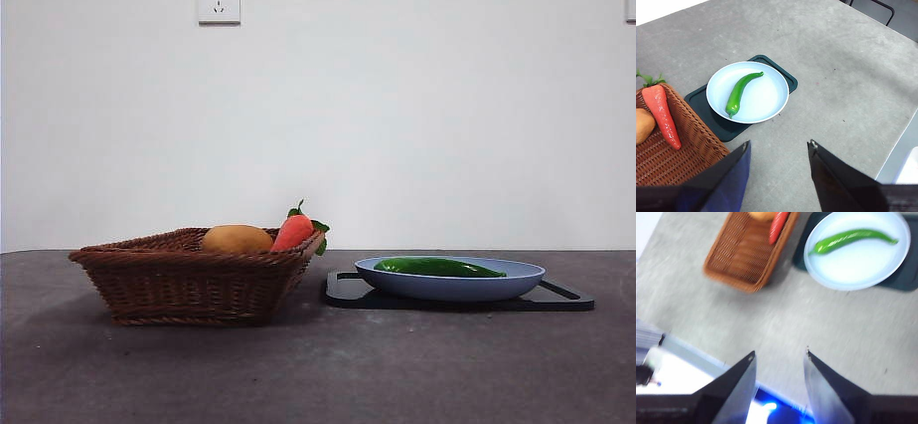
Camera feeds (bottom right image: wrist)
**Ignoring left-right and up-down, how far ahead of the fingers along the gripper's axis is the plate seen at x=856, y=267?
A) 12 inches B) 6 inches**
A) 12 inches

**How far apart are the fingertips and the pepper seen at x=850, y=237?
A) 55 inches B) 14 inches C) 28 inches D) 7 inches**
B) 14 inches

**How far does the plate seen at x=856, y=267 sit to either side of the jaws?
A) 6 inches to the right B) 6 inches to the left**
A) 6 inches to the right

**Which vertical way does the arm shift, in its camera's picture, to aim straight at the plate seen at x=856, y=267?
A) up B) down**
A) up

